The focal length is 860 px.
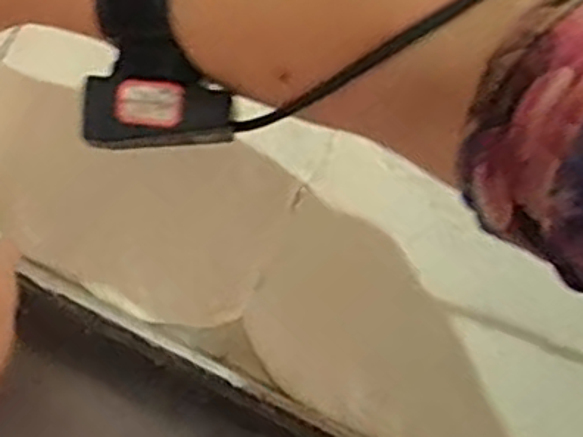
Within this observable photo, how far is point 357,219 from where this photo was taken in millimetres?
482

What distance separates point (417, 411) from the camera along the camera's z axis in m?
0.47

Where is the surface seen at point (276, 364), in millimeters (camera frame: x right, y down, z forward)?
(-10, 73, 458)

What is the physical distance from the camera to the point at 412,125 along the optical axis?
1.203 feet

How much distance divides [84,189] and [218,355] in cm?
11.2

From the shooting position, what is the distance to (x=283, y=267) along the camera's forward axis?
0.48 m

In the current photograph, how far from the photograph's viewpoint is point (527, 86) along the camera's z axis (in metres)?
0.31

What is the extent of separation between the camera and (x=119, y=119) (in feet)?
1.25

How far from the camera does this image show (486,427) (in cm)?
46.8

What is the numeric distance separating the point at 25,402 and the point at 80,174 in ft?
1.47

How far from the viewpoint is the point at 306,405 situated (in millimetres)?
448

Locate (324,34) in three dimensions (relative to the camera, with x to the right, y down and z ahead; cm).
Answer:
(1.3, -7.4, 35.0)

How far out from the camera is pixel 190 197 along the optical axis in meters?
0.47

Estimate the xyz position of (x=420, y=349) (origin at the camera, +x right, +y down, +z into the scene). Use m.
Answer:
(0.063, 0.065, 0.476)

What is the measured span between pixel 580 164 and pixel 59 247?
26.3 cm

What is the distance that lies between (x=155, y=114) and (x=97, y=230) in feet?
0.35
